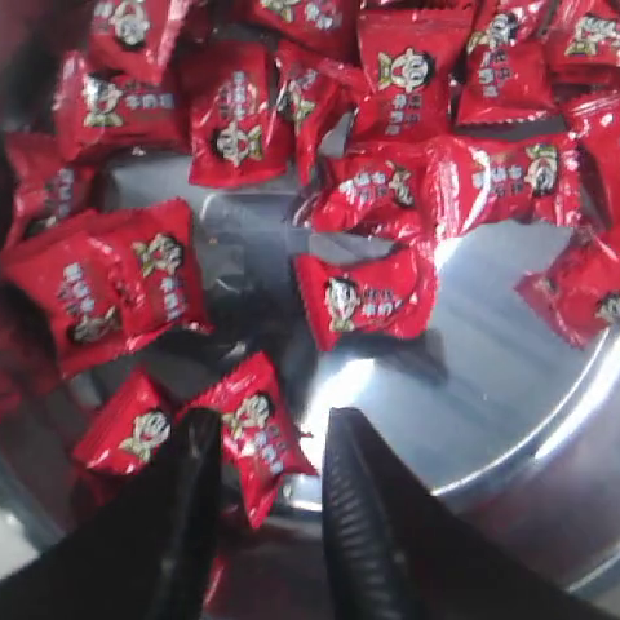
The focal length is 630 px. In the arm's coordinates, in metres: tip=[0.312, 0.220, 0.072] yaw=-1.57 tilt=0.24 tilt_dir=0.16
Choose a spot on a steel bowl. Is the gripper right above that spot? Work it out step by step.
Steel bowl: pixel (488, 402)
Spot straight below the gripper: (281, 351)
Error right in the picture ≈ 0.067 m
Error up in the picture ≈ -0.014 m
Picture right, in the arm's axes = (cos(yaw), sin(yaw)) = (cos(-1.57), sin(-1.57)) = (0.001, -1.000)
Picture up, in the arm's axes = (-sin(yaw), cos(yaw)) = (1.000, 0.001)
Move = error right × picture right + error up × picture up = 0.067 × (0.001, -1.000) + (-0.014) × (1.000, 0.001) = (-0.014, -0.067) m
Goal = tip + move = (0.312, 0.220) + (-0.014, -0.067) = (0.298, 0.153) m
Distance to move = √((-0.014)² + (-0.067)²) = 0.068 m
Lined up (within 0.02 m)? 0.068 ≥ 0.02, so no
